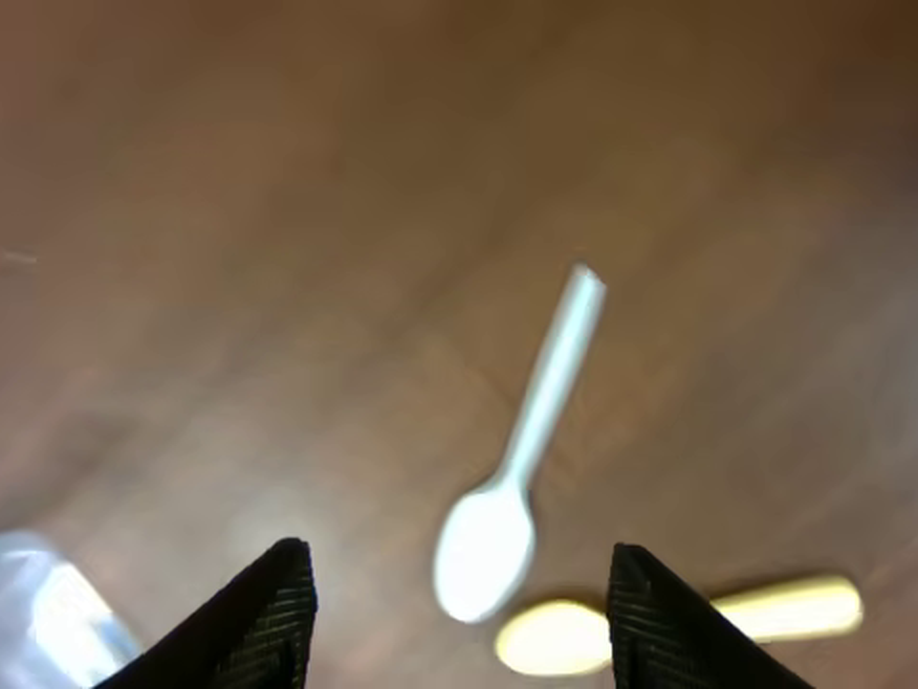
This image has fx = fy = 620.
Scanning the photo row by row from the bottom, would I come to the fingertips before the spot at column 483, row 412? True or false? True.
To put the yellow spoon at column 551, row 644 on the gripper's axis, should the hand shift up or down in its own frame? Down.
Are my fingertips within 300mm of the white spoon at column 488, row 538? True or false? True.
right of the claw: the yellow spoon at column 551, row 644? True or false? True.
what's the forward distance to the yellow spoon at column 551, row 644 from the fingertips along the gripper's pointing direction 5.4in.
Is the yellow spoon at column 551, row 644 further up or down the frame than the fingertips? Down.
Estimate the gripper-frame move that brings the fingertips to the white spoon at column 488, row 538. Right by 0.5in, down by 5.4in and forward by 6.2in.
